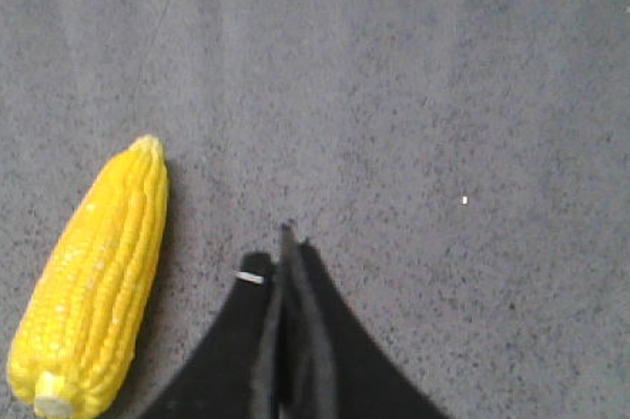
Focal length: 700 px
Along the gripper's pointing direction, the corn seen at [73, 342] lies ahead of the fingertips by 14.0 cm.
The lateral shift required before the jaws line up with the corn seen at [73, 342] is 8.5 cm to the left.
In gripper coordinates, the vertical delta from the gripper's pointing axis to the corn seen at [73, 342] is 12.0 cm down.
